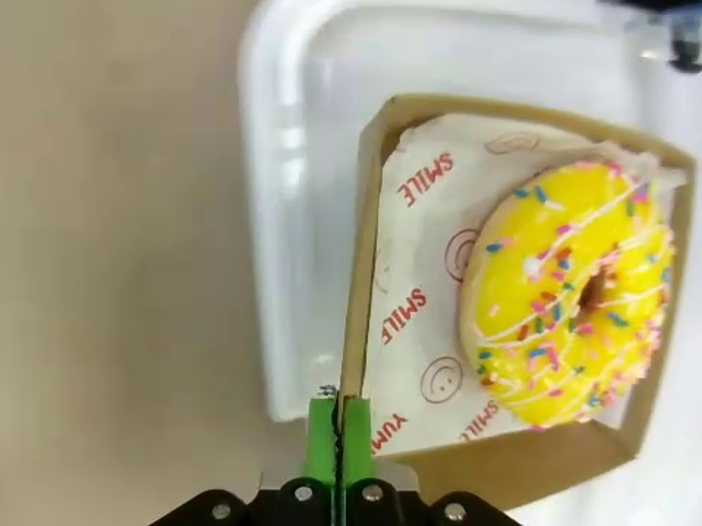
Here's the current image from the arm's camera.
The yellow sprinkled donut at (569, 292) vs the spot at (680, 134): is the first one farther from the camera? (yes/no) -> no
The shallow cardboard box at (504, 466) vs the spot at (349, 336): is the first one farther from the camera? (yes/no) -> yes
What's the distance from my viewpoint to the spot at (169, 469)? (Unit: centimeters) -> 25.4
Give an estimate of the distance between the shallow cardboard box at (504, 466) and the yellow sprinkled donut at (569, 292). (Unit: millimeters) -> 76
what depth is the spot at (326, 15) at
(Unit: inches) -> 6.9
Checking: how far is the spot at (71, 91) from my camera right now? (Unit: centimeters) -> 20.1
